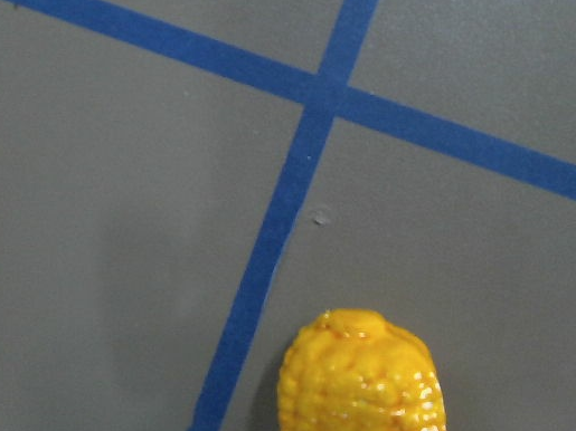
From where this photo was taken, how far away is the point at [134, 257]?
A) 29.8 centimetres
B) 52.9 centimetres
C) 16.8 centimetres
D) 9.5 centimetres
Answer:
C
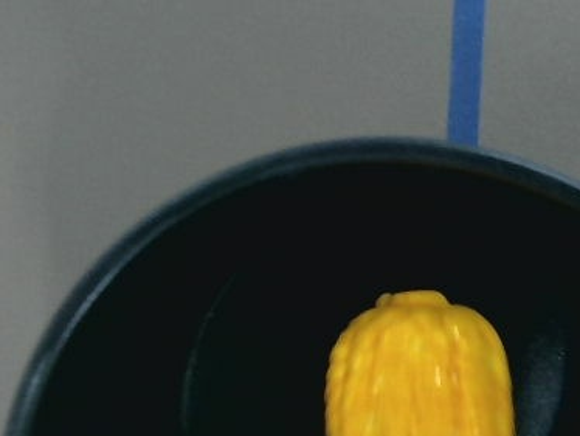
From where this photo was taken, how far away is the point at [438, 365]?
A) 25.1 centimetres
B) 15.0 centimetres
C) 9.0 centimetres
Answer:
B
